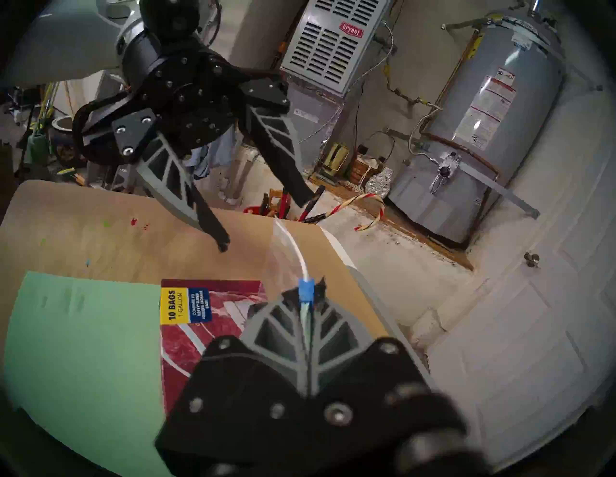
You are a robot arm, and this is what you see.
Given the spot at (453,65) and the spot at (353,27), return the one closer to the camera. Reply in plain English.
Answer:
Of the spot at (453,65) and the spot at (353,27), the camera is closer to the spot at (353,27).
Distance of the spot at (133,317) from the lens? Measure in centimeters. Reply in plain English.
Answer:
Along the camera's viewing axis, the spot at (133,317) is 18.0 centimetres out.
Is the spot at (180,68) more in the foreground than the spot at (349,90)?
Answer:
yes
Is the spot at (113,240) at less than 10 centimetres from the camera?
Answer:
no
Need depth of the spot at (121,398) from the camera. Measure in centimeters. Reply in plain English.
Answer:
The camera is separated from the spot at (121,398) by 13.1 centimetres.
